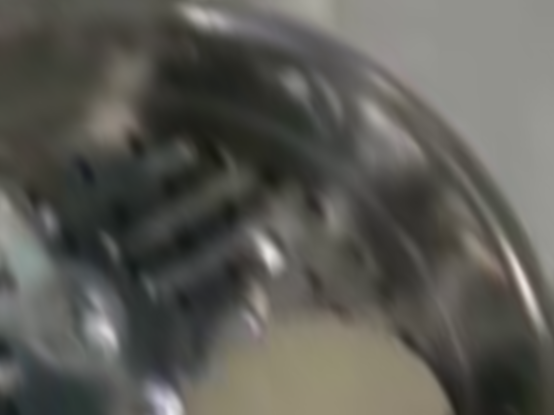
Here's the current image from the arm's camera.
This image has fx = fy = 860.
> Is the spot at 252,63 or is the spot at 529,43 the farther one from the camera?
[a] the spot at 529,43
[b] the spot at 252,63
[a]
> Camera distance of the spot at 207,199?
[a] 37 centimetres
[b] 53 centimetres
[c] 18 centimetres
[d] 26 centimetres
[a]
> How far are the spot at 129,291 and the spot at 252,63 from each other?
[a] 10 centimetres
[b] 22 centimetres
[a]
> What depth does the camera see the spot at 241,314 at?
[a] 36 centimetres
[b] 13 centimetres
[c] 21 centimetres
[a]
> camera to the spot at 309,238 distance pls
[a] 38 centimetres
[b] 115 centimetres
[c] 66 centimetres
[a]
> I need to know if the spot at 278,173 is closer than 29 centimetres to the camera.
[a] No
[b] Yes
[a]
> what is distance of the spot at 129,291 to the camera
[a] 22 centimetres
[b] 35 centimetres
[b]
